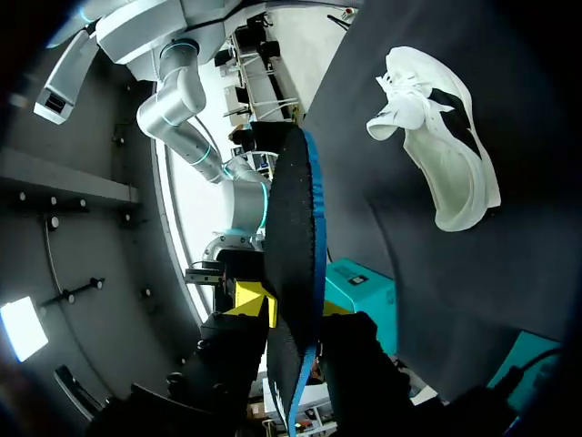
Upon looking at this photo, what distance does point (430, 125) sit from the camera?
15.1 cm

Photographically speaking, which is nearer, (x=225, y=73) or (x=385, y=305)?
(x=385, y=305)

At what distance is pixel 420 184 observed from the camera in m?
0.306

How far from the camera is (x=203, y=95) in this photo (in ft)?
1.229

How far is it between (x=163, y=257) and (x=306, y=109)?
328.5cm

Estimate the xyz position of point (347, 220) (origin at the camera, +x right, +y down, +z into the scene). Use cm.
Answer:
(21.7, -0.9, 69.3)

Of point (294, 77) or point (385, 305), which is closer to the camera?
point (385, 305)

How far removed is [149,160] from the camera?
2.587 metres

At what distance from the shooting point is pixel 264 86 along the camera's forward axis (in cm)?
321.0

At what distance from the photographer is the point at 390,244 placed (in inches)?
18.17

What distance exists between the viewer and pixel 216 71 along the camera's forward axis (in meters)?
2.990

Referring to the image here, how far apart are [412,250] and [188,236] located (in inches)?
133.98

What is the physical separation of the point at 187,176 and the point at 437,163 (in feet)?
11.717

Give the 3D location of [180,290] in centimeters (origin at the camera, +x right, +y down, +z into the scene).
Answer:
(-186.5, 115.7, 277.0)

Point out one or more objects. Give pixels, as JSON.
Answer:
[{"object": "insole", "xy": [294, 236]}]

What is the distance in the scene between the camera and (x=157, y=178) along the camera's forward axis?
2586 millimetres

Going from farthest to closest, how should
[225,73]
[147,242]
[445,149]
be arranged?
1. [225,73]
2. [147,242]
3. [445,149]
